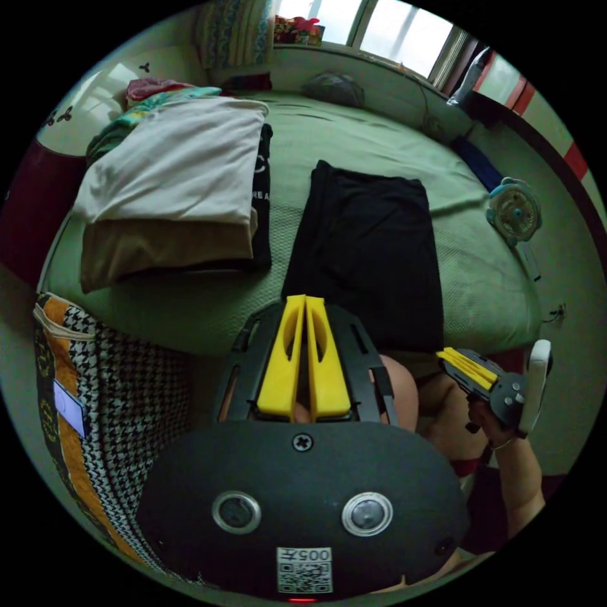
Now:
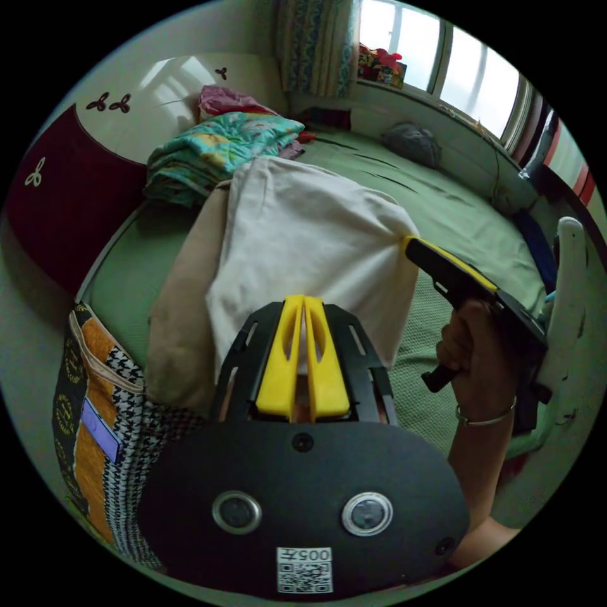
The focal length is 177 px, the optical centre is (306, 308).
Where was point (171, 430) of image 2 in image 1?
[136, 390]
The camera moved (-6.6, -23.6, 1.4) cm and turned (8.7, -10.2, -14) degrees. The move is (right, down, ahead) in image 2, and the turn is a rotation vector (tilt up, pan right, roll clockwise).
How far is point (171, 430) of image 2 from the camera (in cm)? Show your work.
Same point in image 1: (136, 390)
Lens distortion: too large to triangulate
Depth by eye ~ 42.6 cm
